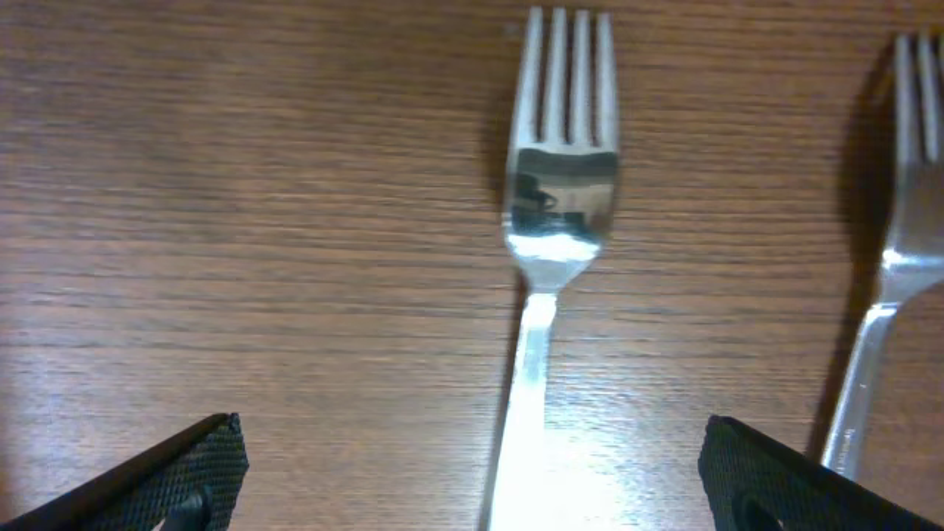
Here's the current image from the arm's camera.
The sideways correction needed to align the end effector with the fork seen at <912, 251> is 11.6 cm right.
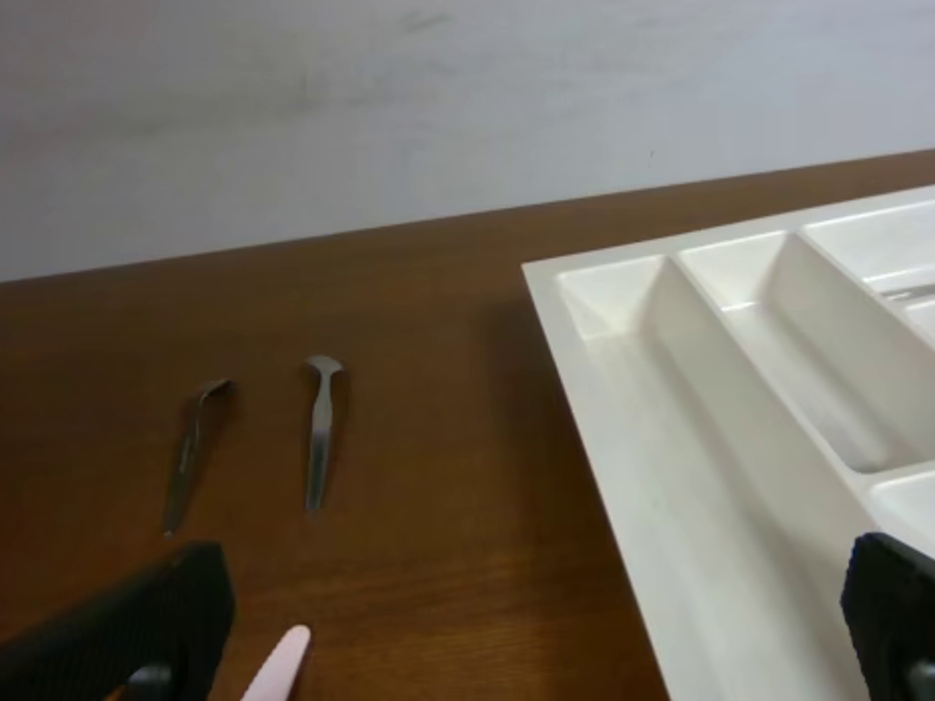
The sideways correction needed to align the end effector with the metal utensil seen at <177, 489> is 19.8 cm left.
